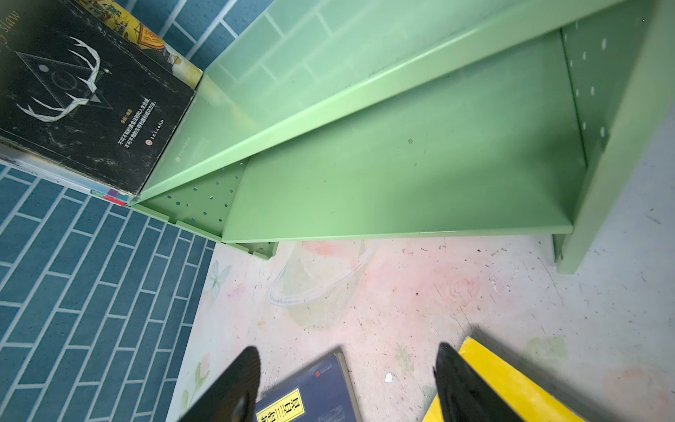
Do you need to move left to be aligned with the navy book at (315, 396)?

yes

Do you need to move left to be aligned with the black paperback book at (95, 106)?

yes

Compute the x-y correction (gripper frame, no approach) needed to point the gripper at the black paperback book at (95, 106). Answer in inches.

left 10.5 in; up 2.9 in

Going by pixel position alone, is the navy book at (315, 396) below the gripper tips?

yes

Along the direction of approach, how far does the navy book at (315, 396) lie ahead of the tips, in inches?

approx. 5.4 in

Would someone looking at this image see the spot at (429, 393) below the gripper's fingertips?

yes

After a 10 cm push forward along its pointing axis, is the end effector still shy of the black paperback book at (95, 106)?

yes

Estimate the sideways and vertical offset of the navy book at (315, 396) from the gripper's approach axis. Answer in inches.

left 1.5 in; down 11.0 in

